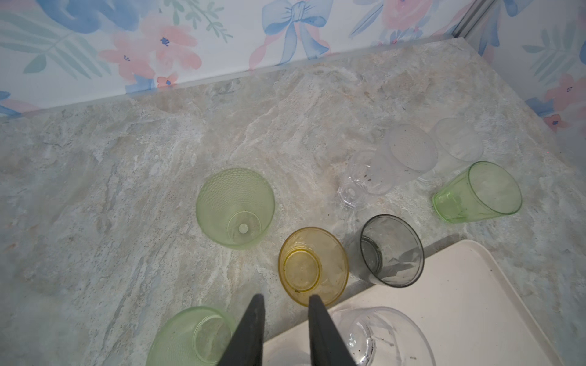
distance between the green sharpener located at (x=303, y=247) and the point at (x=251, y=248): No green sharpener visible.
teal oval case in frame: NO.
